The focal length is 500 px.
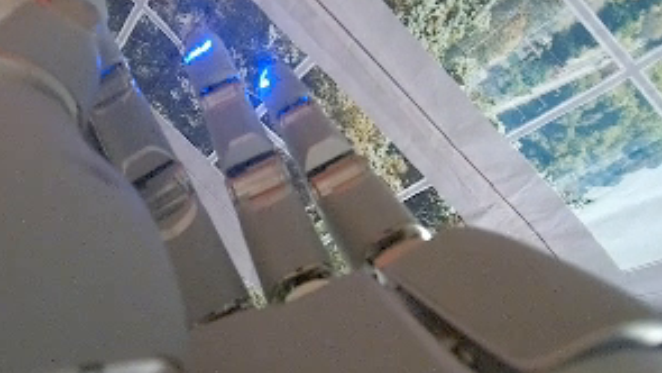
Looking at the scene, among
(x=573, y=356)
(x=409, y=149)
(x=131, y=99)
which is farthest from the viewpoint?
(x=409, y=149)

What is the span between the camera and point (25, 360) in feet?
0.134

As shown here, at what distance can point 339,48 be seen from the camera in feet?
1.869

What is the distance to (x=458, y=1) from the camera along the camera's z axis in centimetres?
51.5

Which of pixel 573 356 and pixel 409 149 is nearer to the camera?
pixel 573 356

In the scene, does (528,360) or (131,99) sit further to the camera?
(131,99)

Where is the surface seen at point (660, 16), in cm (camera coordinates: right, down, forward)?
(25.6, -12.6, 48.7)

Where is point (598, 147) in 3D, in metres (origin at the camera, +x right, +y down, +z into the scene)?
(0.248, -0.034, 0.566)

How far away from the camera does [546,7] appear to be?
0.501 metres

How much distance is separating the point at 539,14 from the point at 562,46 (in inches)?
1.34

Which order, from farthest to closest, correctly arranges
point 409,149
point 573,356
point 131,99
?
point 409,149, point 131,99, point 573,356

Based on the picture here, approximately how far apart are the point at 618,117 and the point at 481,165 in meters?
0.125

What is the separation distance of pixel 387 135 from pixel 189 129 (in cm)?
27.3

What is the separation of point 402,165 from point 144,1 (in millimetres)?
366

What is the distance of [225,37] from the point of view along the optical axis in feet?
1.956

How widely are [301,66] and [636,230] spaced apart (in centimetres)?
38.1

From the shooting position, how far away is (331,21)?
55.4 centimetres

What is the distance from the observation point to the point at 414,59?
55.8cm

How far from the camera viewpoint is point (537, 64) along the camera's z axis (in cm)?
53.2

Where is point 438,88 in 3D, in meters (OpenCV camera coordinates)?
(0.105, -0.094, 0.572)

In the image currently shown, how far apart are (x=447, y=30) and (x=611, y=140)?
182 mm

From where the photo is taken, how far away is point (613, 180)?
0.582 meters

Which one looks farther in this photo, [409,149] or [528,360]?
[409,149]
